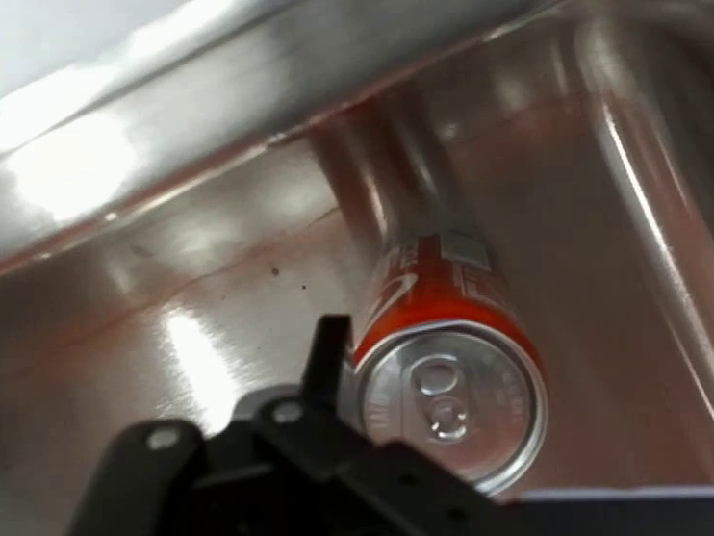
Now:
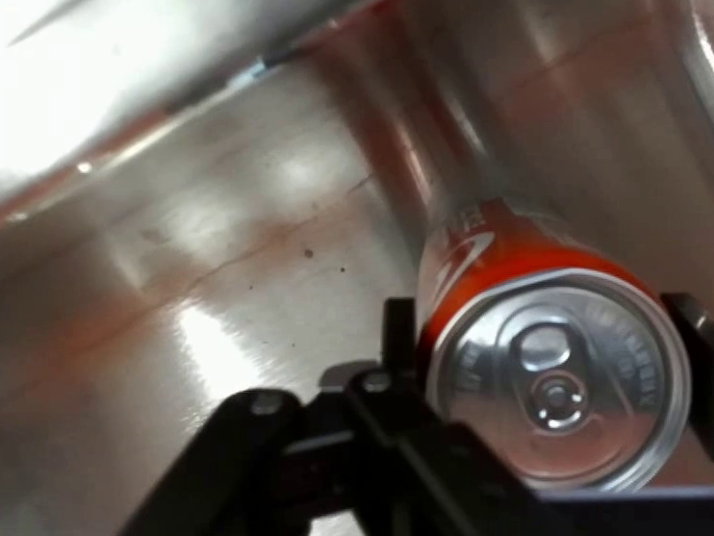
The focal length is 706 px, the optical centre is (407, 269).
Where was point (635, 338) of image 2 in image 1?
[509, 374]
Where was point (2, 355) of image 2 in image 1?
[1, 344]
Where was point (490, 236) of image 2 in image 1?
[414, 278]
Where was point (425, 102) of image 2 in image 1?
[379, 153]
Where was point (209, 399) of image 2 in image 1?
[181, 391]
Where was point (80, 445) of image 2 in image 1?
[65, 424]
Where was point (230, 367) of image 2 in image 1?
[204, 365]
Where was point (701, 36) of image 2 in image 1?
[608, 116]
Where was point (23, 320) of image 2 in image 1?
[22, 315]
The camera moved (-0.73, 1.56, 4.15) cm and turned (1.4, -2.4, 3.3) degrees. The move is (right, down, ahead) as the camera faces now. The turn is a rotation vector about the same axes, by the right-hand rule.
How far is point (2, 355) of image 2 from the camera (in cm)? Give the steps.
Same point in image 1: (1, 344)
Lens distortion: small
With the camera's turn undone = (1, 344) rotated by (-1.4, 2.4, -3.3) degrees = (44, 382)
Disparity in x = 44 - 2 = 42 px
Pixels from centre = 44 - 407 = -363 px
Depth = (focal length × move right - pixels from centre × move ahead) / disparity = (706 × (-0.73) - (-363) × 4.15) / 42 = (-515.38 - (-1506.45)) / 42 = 991.07 / 42 = 23.6 cm
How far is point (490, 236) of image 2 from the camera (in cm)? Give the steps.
Same point in image 1: (414, 278)
Lens distortion: small
With the camera's turn undone = (414, 278) rotated by (-1.4, 2.4, -3.3) degrees = (445, 294)
Disparity in y = 294 - 236 = 58 px
Pixels from centre = 294 - 269 = 25 px
Depth = (focal length × move down - pixels from centre × move ahead) / disparity = (706 × 1.56 - 25 × 4.15) / 58 = (1101.36 - 103.75) / 58 = 997.61 / 58 = 17.2 cm
